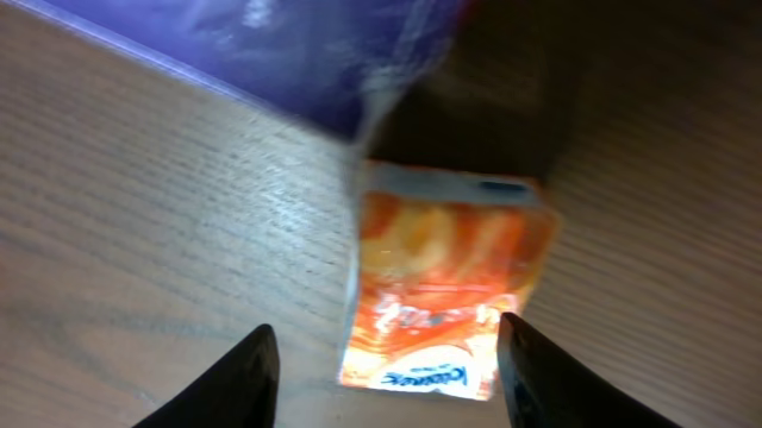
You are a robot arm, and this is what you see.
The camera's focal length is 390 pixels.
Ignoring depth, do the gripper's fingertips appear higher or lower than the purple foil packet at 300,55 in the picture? lower
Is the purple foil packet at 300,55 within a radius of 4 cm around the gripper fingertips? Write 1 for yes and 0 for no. 0
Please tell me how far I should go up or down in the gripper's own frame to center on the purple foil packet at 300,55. up 6.6 cm
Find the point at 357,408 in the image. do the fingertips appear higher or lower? higher
